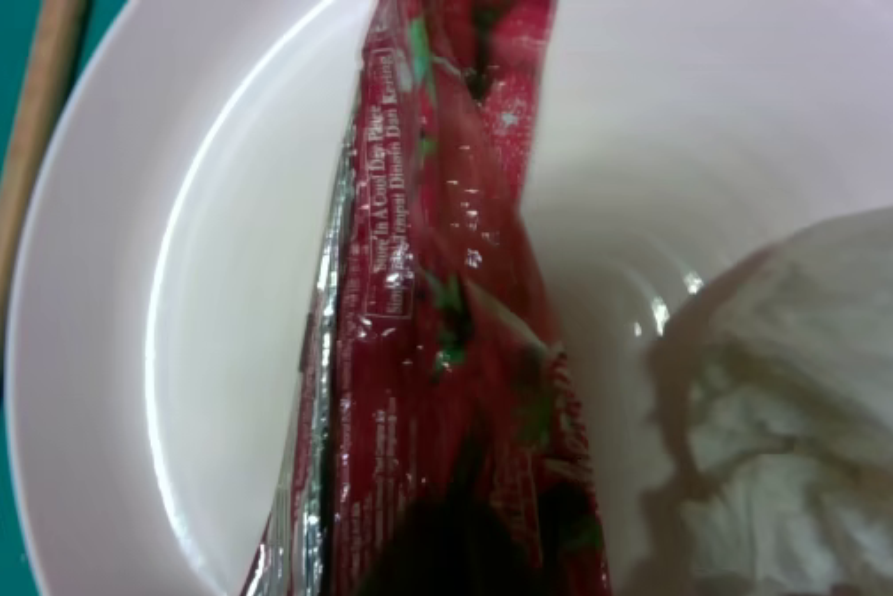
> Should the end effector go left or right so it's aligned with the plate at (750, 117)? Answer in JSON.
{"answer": "right"}
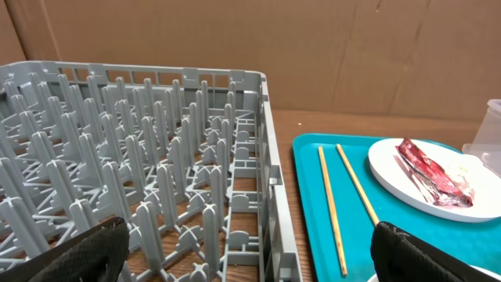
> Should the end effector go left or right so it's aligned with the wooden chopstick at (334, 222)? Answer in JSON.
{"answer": "right"}
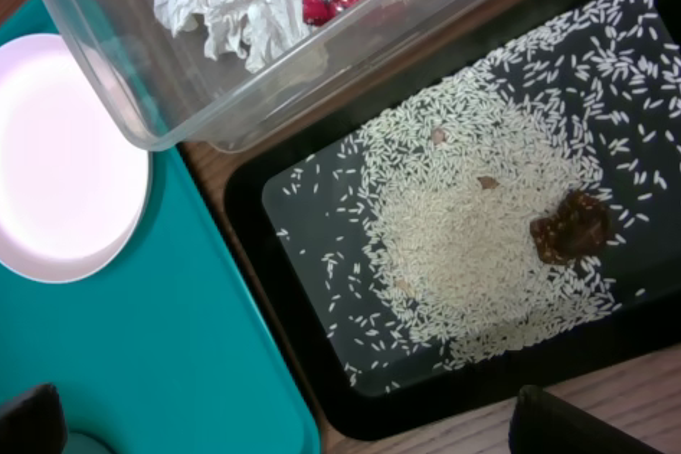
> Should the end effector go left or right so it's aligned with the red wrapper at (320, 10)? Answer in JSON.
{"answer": "right"}
